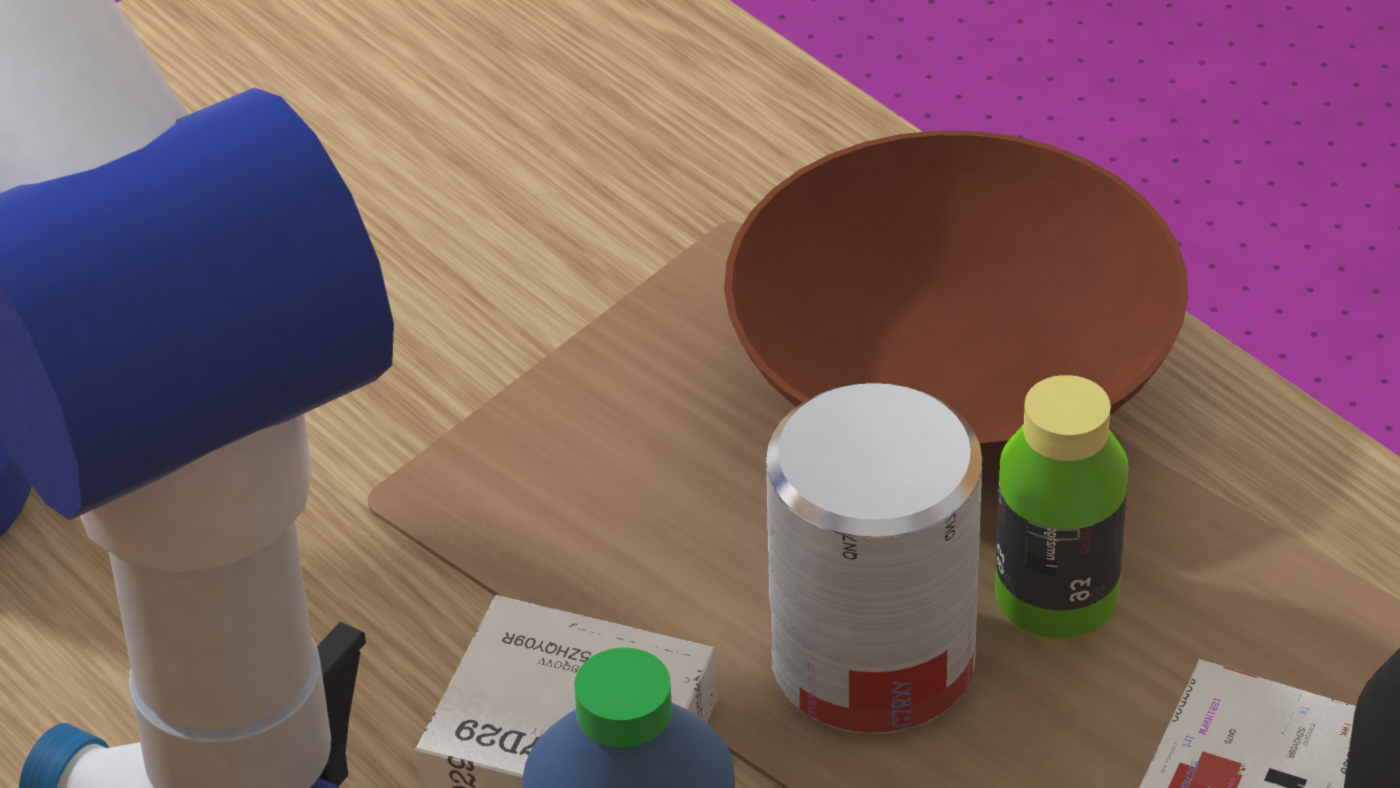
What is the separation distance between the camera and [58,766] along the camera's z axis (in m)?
1.182

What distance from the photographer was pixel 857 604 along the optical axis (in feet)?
4.207

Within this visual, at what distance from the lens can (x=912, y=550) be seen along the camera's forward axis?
126.5cm

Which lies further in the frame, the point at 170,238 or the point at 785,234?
the point at 785,234

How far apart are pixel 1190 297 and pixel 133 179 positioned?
1960 millimetres

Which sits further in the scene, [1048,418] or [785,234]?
[785,234]

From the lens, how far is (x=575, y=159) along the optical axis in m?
1.569

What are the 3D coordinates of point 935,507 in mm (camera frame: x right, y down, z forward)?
(80, 38, 1262)

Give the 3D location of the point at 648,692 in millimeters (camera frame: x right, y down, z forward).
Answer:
(-16, 92, 1157)

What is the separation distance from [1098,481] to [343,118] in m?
0.428

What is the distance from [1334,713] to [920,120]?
5.772 feet

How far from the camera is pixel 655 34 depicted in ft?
5.338

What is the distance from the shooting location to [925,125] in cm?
302.2

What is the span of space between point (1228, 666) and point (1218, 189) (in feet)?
5.376

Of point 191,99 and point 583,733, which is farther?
point 191,99

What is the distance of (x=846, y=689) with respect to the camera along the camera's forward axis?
1315 millimetres

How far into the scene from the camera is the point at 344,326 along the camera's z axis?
3.248 ft
